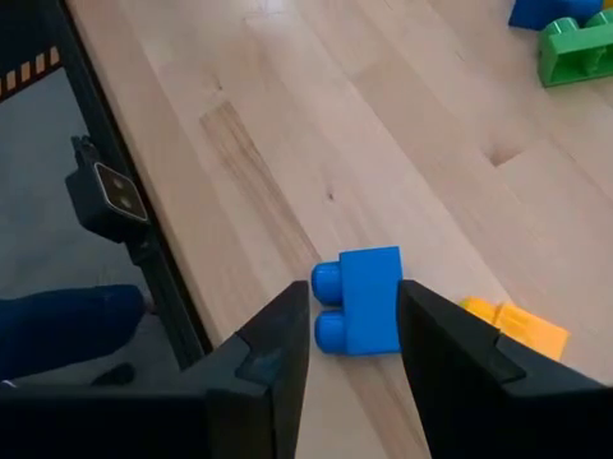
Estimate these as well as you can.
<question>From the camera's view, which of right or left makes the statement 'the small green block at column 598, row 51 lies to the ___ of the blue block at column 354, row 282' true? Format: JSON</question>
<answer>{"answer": "right"}</answer>
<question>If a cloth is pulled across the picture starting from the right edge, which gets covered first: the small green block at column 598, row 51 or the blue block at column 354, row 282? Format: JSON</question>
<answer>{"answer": "the small green block"}</answer>
